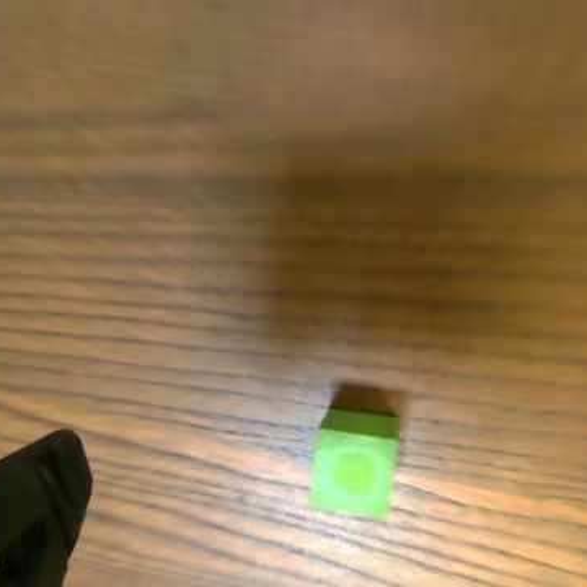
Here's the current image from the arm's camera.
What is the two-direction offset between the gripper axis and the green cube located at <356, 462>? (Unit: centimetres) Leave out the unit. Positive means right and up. (0.2, -5.5)
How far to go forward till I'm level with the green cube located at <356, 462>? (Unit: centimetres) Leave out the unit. 5.4
